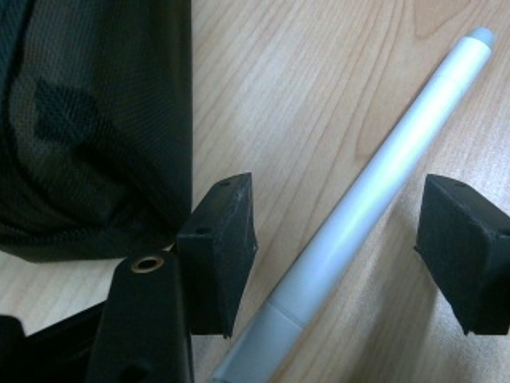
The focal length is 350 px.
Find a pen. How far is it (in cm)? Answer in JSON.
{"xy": [287, 310], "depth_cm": 9.5}
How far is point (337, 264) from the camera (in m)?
0.101
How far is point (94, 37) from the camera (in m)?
0.068
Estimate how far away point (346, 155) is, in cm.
12.0
